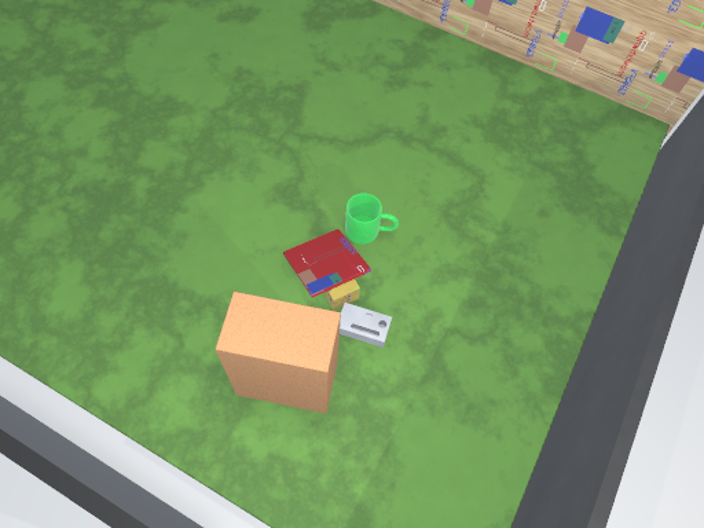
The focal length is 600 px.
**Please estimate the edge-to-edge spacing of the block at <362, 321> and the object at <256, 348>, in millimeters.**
56 mm

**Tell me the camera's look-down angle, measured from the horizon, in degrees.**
62°

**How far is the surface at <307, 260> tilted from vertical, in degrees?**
68°

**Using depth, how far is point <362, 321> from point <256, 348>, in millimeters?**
295 mm

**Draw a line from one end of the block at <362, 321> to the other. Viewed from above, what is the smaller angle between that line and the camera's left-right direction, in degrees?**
18°

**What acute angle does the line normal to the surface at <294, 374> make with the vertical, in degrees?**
90°

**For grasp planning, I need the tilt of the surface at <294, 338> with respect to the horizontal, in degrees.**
0°

